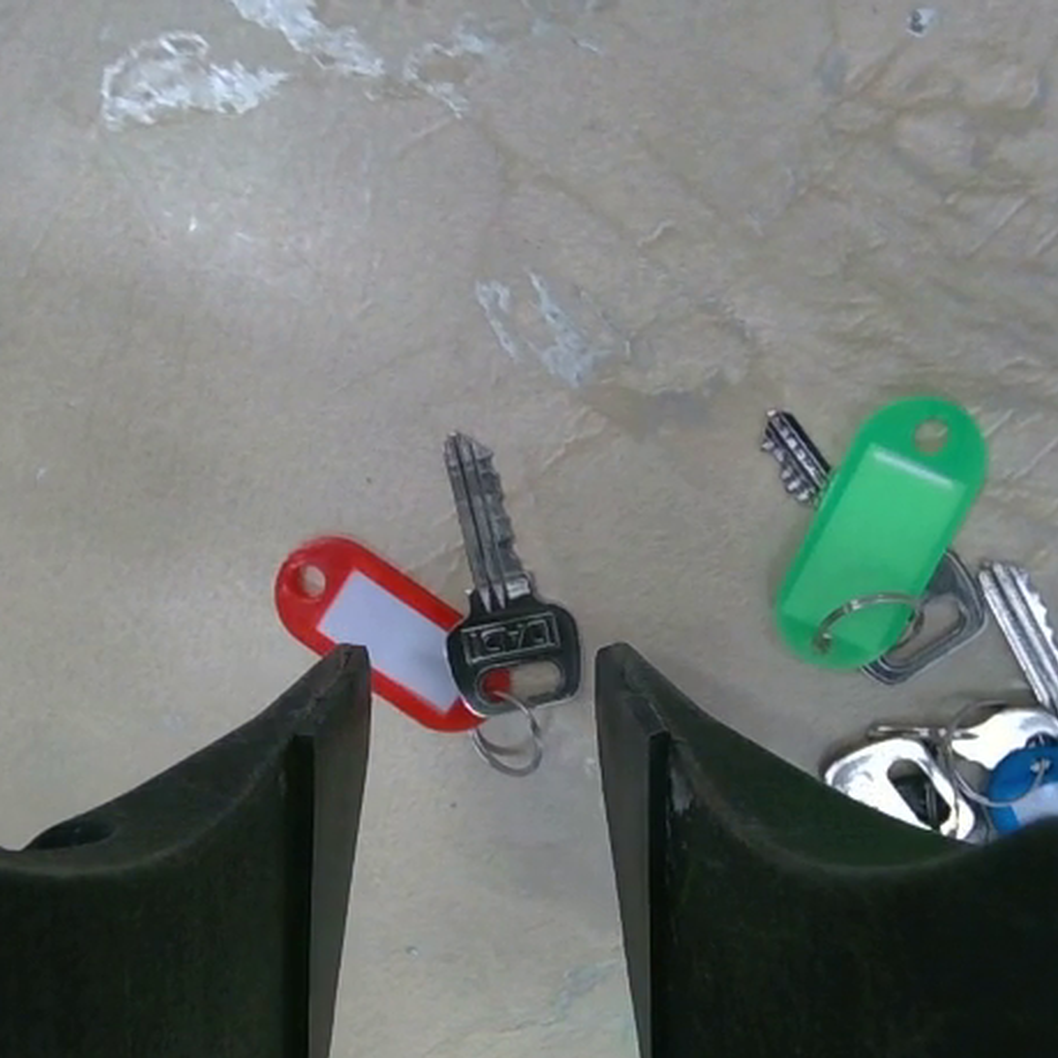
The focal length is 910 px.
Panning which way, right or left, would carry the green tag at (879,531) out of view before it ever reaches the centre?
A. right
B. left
B.
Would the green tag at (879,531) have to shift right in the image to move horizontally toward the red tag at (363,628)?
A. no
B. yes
A.
